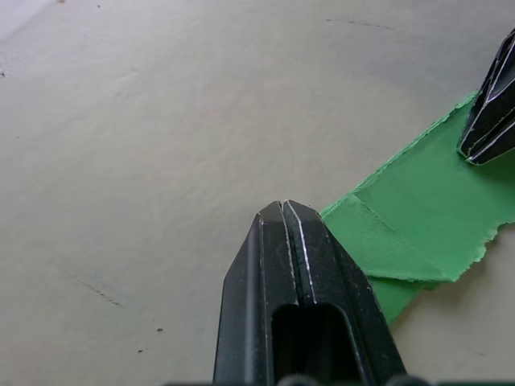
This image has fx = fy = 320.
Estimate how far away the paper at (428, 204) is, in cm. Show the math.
Physical span ≈ 4.3 cm
Edge pixels: (392, 158), (473, 261)
Apparent span = √((473 - 392)² + (261 - 158)²) = 131 px
Depth = focal length × physical span / apparent span = 320 × 4.3 / 131 = 10.5 cm
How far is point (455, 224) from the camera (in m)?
0.101
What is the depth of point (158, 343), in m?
0.084
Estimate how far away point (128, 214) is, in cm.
10.3
